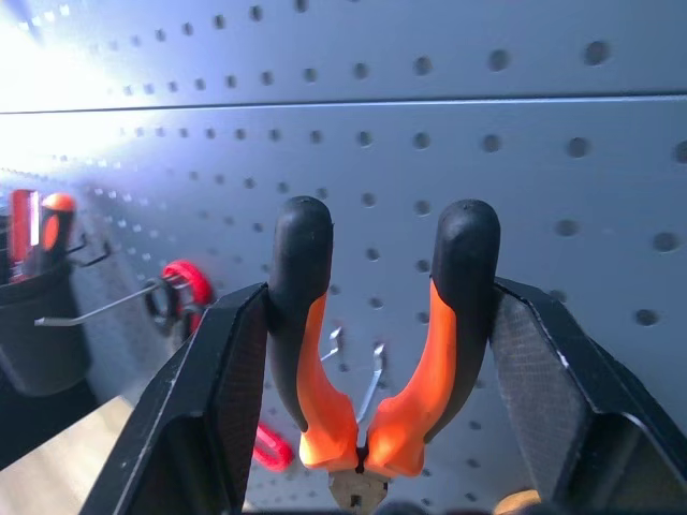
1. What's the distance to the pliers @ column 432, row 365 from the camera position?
9.5 cm
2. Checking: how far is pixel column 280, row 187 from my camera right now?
19.5 cm
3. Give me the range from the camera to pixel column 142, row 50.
22.0 cm
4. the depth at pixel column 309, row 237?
8.5 cm
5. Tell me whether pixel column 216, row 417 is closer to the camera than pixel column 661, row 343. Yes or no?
Yes
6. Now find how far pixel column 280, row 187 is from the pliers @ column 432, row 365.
12.4 cm
